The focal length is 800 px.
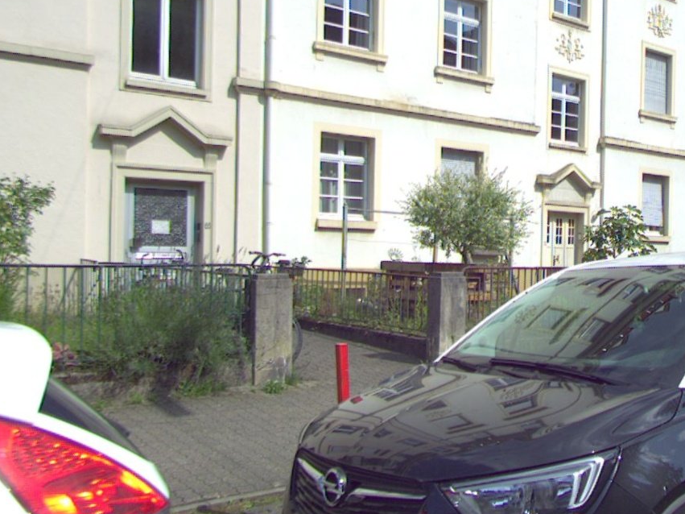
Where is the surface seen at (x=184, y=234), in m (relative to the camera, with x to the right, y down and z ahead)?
(-2.63, -0.38, 14.17)

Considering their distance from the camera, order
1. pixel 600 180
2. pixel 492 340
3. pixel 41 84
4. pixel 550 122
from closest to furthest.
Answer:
pixel 492 340, pixel 41 84, pixel 600 180, pixel 550 122

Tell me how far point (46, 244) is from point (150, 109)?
2632 mm

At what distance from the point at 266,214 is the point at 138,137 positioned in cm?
247

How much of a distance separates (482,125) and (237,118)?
5605 millimetres

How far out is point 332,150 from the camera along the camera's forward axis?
52.2 feet

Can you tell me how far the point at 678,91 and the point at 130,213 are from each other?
15.0 meters

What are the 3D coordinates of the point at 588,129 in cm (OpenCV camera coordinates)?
(606, -303, 1912)

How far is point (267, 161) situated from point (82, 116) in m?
3.09

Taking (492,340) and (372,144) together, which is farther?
(372,144)

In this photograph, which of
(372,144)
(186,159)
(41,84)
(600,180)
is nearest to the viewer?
(41,84)

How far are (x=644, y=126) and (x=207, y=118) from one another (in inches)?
468

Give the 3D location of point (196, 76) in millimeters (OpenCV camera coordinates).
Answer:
(-2430, -2971, 14165)

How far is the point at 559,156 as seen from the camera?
60.9 ft

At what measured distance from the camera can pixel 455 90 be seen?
1676cm

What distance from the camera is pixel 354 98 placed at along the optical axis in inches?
606

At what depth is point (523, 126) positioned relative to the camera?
1771 centimetres

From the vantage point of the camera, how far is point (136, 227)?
1370 centimetres

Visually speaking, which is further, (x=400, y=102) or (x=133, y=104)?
(x=400, y=102)

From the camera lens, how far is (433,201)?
39.8 feet

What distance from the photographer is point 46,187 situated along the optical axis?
1271 cm

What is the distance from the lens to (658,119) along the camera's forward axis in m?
20.5

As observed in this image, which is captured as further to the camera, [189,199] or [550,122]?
[550,122]
